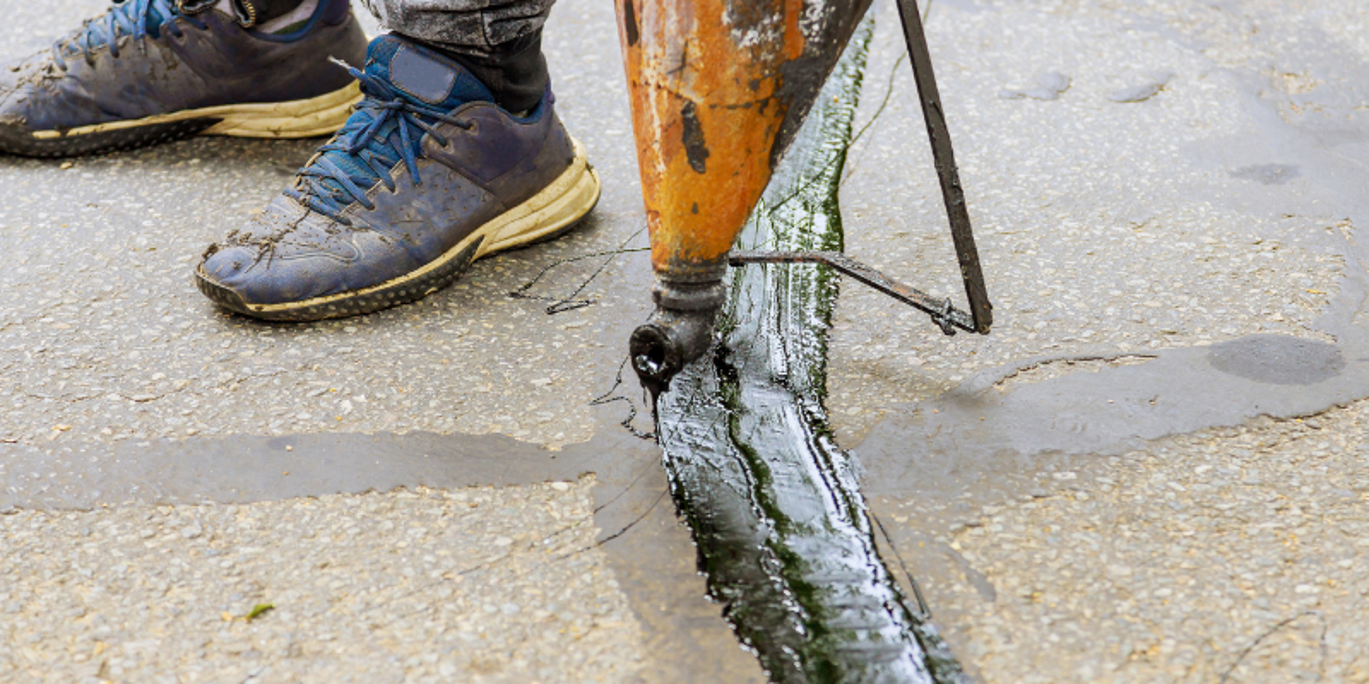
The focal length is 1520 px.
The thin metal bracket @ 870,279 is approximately 1.0 centimetres in width.
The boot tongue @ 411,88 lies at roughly 101.1 centimetres from the camera.
